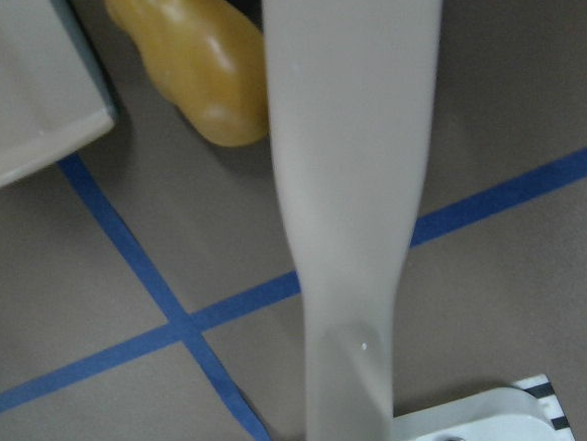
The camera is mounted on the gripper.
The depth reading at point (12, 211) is 0.197 m.
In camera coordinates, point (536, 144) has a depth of 0.156 m.
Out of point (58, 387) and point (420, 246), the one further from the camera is point (58, 387).
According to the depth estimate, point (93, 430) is 0.239 m from the camera.
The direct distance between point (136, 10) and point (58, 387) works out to 0.187 m.
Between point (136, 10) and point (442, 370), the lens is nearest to point (136, 10).
